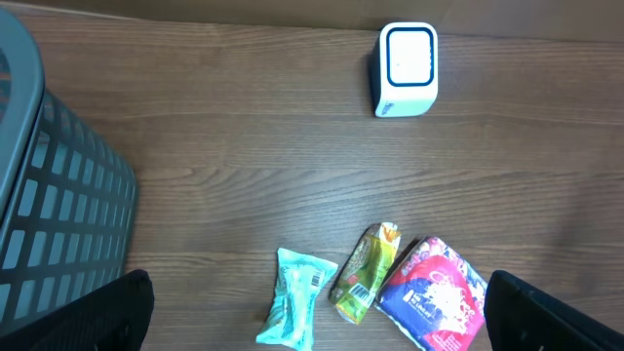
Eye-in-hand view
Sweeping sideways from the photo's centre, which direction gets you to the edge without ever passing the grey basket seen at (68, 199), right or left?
Right.

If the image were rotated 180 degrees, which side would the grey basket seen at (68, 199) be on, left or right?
Right.

